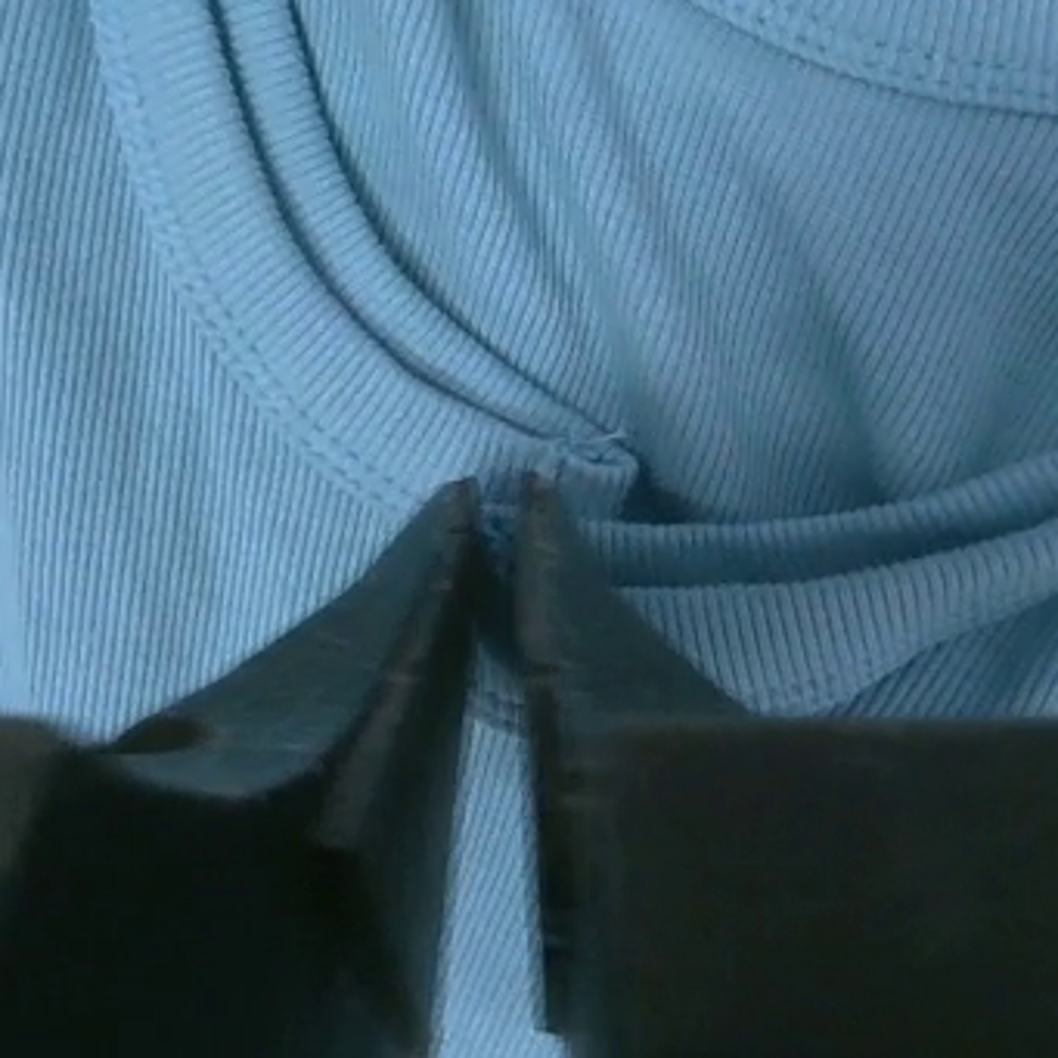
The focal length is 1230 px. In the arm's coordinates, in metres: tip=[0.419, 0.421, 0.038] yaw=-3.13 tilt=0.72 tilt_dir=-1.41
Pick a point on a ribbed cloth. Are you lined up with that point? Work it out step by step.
Ribbed cloth: at (954, 314)
Where the gripper would land, going straight down: (497, 512)
Offset right in the image ≈ 0.055 m
Offset up in the image ≈ 0.024 m
Image right, in the arm's axes = (cos(yaw), sin(yaw)) = (cos(-3.13), sin(-3.13)) = (-1.000, -0.012)
Image up, in the arm's axes = (-sin(yaw), cos(yaw)) = (0.012, -1.000)
Move = offset right × image right + offset up × image up = 0.055 × (-1.000, -0.012) + 0.024 × (0.012, -1.000) = (-0.055, -0.025) m
New position = tip + move = (0.419, 0.421) + (-0.055, -0.025) = (0.364, 0.396) m
Distance to move = √((-0.055)² + (-0.025)²) = 0.060 m
Lined up (within 0.02 m)? 0.060 ≥ 0.02, so no
